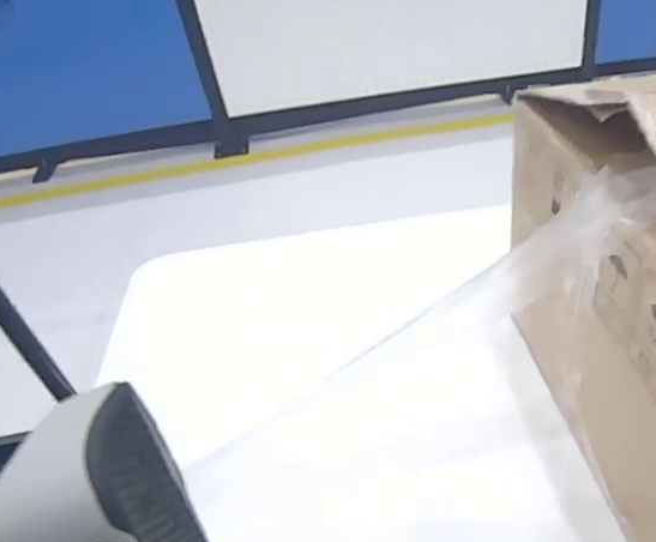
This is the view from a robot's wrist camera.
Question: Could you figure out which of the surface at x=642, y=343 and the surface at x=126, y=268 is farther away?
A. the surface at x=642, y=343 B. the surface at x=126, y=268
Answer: B. the surface at x=126, y=268

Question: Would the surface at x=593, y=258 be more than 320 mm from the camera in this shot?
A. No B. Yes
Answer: A. No

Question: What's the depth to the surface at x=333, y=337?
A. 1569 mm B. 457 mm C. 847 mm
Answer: B. 457 mm

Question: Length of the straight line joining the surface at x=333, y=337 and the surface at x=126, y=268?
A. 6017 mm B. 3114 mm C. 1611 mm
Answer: C. 1611 mm

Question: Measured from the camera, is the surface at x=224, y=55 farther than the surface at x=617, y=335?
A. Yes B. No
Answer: A. Yes

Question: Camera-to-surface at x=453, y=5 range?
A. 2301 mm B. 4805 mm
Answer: A. 2301 mm

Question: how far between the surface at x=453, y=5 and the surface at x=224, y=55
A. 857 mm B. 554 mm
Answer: A. 857 mm

